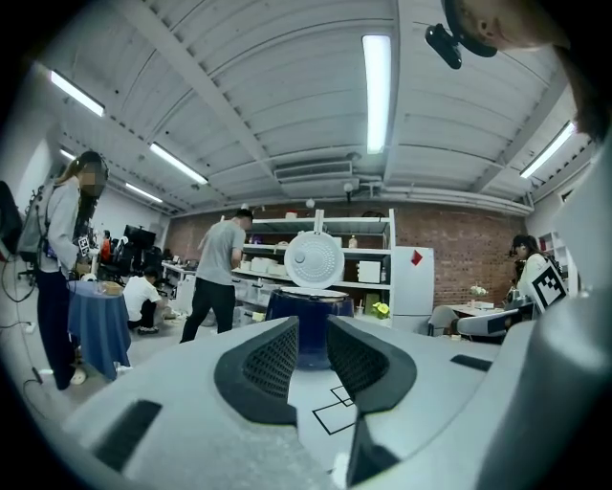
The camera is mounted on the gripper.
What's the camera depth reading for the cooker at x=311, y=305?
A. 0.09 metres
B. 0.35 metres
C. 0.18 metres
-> B
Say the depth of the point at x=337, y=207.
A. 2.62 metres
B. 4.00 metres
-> A
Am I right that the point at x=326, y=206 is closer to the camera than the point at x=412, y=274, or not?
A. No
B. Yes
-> A
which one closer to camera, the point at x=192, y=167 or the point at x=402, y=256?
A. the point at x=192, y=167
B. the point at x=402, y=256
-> B
